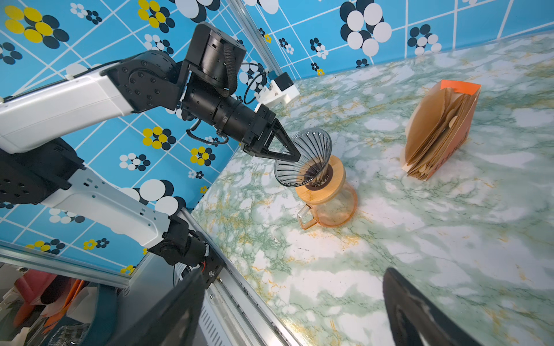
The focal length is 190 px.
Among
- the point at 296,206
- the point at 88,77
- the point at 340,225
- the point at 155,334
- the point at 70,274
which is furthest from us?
the point at 70,274

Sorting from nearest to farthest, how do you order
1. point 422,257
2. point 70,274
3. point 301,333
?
1. point 422,257
2. point 301,333
3. point 70,274

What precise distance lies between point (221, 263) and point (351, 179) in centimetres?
38.5

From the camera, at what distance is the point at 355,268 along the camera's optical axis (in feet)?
1.10

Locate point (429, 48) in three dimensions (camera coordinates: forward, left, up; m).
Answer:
(0.558, -0.393, 0.324)

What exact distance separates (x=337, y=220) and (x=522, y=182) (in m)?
0.28

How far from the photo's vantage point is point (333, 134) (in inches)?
22.06

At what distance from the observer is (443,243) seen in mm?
292

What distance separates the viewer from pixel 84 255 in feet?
2.05

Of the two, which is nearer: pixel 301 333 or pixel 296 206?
pixel 301 333

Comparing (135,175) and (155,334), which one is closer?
(155,334)

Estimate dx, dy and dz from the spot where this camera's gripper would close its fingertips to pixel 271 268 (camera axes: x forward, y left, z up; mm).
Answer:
(329, 46, -156)

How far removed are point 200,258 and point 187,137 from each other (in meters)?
0.45

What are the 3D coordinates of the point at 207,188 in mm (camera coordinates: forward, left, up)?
(852, 374, -86)

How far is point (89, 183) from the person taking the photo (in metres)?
0.35

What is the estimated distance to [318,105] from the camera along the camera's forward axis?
0.69 metres

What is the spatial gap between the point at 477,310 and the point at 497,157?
0.23 metres

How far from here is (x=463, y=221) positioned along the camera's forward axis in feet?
0.96

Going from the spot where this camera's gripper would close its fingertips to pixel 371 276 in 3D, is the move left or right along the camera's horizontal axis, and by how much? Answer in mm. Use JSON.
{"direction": "right", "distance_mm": 128}

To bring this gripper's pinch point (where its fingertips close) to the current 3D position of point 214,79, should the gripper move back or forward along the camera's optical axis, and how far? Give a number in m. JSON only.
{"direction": "forward", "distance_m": 0.185}

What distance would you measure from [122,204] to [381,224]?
1.659ft

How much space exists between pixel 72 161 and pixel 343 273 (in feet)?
1.69

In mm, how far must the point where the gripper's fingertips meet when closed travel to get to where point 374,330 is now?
275

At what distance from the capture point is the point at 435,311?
0.223 ft

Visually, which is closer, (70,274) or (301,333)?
(301,333)

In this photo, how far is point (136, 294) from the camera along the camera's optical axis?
634 mm

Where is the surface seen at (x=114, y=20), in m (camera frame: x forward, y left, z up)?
(0.575, 0.532, 0.412)
